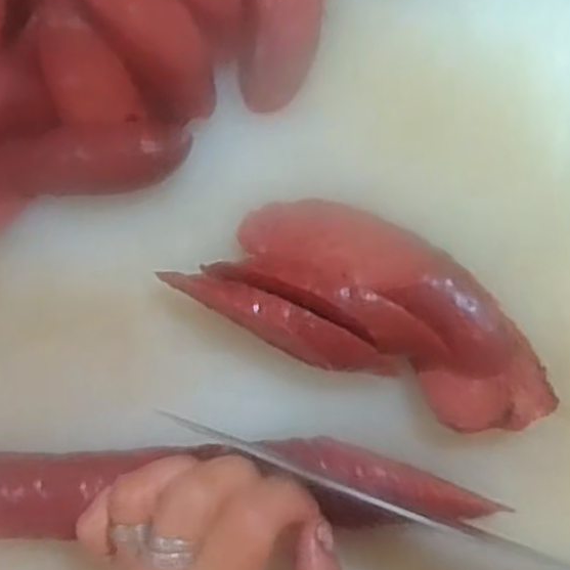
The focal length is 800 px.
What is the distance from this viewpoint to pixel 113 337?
348 mm

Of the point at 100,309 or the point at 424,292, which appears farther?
the point at 100,309

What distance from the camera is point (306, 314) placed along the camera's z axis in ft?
1.01

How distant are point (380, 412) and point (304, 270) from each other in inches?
2.96

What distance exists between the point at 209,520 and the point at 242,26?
0.21 meters

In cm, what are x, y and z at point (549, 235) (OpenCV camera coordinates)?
(11.3, -2.1, 34.0)

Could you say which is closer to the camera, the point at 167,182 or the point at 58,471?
the point at 58,471

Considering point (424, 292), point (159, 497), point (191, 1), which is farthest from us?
point (191, 1)

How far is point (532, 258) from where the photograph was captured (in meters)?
0.34

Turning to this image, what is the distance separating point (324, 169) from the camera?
0.35m

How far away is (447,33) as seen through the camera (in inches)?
13.93

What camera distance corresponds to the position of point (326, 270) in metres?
0.32

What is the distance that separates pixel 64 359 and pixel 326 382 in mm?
115

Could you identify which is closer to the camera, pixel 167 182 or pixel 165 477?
pixel 165 477

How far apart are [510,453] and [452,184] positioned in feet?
0.38

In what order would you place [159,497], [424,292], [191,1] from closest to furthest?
[159,497] < [424,292] < [191,1]

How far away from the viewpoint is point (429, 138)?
1.139 ft

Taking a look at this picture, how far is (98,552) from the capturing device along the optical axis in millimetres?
288

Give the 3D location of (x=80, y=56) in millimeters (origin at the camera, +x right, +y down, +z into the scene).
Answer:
(-84, -93, 332)

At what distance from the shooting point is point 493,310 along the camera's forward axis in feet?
1.03

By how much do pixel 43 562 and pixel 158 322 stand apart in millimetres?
113

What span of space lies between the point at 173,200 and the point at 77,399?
97mm

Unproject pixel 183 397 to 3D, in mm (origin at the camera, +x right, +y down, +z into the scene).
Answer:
(-44, 48, 340)
